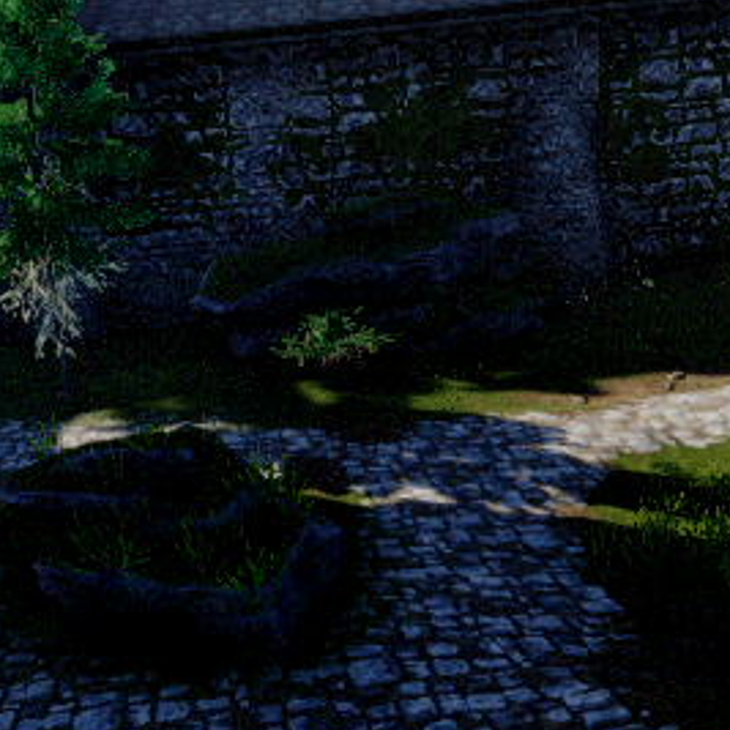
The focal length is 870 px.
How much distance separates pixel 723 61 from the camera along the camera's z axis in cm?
2675

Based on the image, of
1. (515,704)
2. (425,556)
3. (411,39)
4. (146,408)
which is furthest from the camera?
(411,39)

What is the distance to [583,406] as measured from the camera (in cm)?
1696

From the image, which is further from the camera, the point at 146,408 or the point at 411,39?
the point at 411,39

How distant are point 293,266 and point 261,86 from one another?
674cm

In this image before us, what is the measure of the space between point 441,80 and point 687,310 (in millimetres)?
9112

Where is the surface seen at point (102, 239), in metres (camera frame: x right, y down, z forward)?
(-7.74, -3.69, 24.62)

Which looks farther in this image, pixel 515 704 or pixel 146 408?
pixel 146 408

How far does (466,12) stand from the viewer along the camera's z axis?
2443cm

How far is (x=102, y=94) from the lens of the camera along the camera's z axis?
54.2ft

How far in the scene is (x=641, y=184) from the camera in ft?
89.8

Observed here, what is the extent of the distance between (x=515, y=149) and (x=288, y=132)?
6.62 metres

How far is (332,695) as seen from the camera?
8425mm

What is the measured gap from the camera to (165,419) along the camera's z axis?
55.2 feet

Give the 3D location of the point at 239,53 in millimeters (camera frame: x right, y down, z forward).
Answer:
(-3611, -8630, 23945)

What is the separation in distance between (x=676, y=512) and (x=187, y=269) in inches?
649

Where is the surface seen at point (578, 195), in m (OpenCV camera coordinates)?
(5.71, -4.75, 25.63)

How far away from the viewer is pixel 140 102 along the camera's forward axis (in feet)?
78.0

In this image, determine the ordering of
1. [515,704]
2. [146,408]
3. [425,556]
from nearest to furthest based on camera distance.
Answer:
[515,704], [425,556], [146,408]

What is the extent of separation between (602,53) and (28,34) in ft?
53.8

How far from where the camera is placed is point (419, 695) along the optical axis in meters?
8.35

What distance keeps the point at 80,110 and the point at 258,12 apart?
28.5 feet
